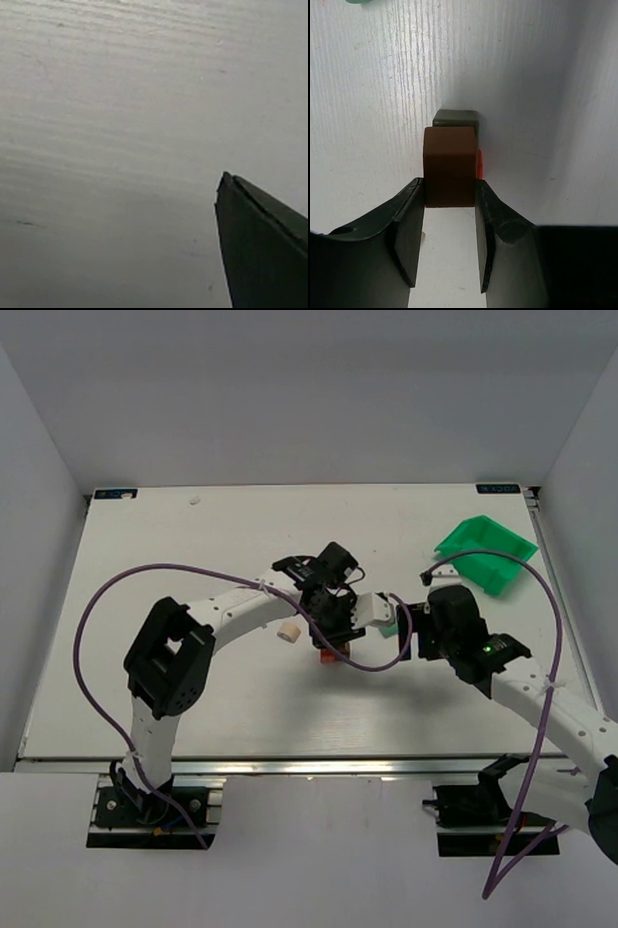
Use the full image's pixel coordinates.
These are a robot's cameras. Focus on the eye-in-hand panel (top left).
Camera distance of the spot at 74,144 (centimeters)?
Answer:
I'd say 24.2 cm.
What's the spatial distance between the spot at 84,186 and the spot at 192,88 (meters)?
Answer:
Estimated: 0.058 m.
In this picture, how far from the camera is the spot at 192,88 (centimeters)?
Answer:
24.4 cm, roughly.
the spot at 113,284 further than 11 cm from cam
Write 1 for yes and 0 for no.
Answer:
1
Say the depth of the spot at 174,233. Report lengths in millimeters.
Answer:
Somewhere near 250 mm.
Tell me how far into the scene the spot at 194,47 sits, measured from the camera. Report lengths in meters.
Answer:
It's about 0.242 m away.
